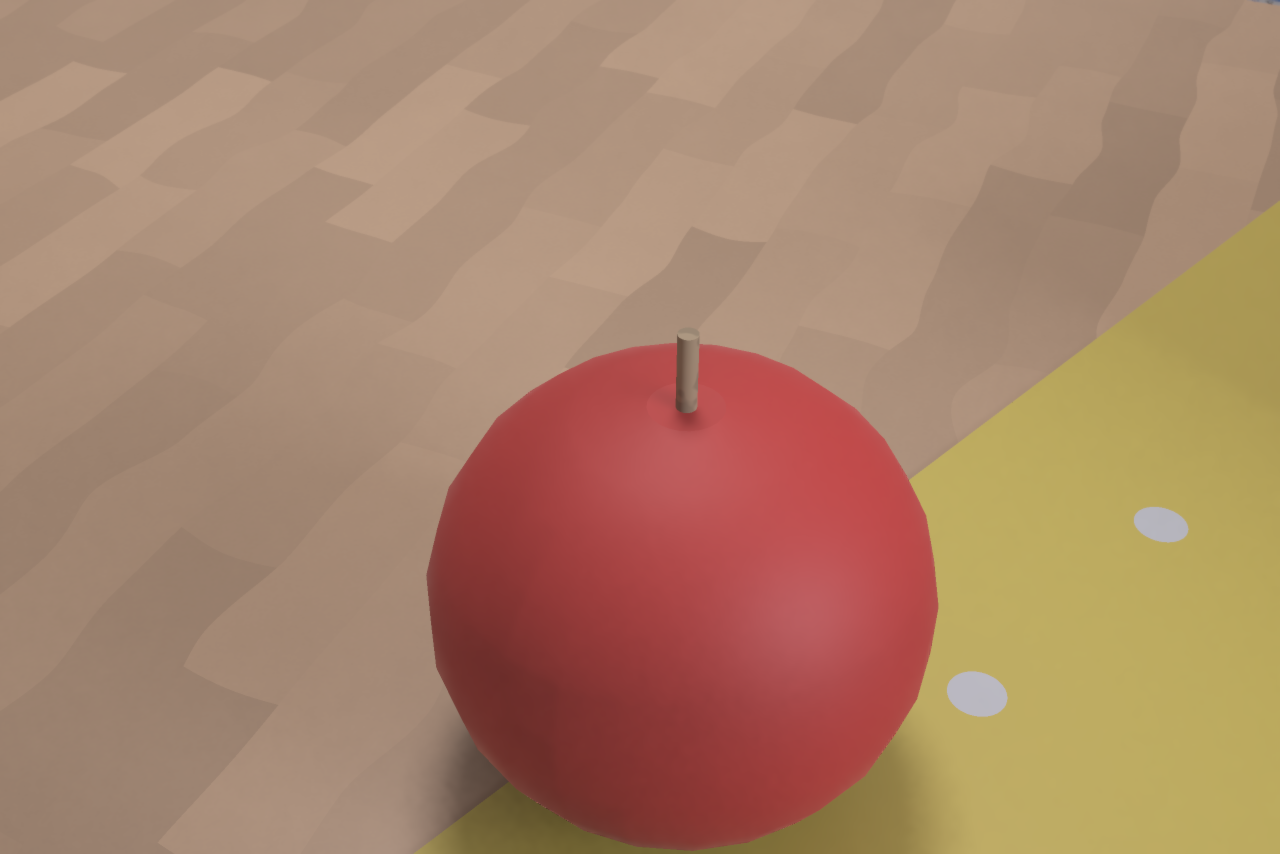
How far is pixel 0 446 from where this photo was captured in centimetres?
26.2

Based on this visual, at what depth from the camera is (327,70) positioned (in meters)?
0.378

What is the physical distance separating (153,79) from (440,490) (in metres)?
0.177

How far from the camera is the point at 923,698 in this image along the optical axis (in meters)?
0.218

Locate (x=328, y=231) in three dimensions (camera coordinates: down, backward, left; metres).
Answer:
(-0.041, -0.318, 0.065)

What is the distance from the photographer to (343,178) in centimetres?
33.6

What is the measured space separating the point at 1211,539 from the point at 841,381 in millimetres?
70

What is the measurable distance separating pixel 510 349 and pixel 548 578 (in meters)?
0.124

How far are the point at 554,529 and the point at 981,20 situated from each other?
283mm

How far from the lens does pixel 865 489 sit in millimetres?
174

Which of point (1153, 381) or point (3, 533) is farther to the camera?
point (1153, 381)

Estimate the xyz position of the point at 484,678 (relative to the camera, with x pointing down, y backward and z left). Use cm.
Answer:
(2.9, -17.2, 1.8)

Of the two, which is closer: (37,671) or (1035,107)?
(37,671)

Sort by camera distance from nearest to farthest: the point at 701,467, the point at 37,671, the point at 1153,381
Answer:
the point at 701,467 < the point at 37,671 < the point at 1153,381

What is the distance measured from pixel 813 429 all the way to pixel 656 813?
4.7cm

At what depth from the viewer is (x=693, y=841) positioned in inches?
6.95

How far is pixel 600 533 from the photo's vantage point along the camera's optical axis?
0.541 feet

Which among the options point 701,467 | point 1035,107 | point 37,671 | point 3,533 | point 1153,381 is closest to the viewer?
point 701,467

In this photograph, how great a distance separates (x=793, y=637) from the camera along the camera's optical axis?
6.44 inches

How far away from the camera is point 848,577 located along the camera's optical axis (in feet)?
0.548

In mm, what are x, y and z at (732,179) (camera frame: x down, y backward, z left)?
(-55, -336, -20)

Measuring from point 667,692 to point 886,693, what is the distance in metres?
0.027

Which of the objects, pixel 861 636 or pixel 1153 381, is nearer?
pixel 861 636
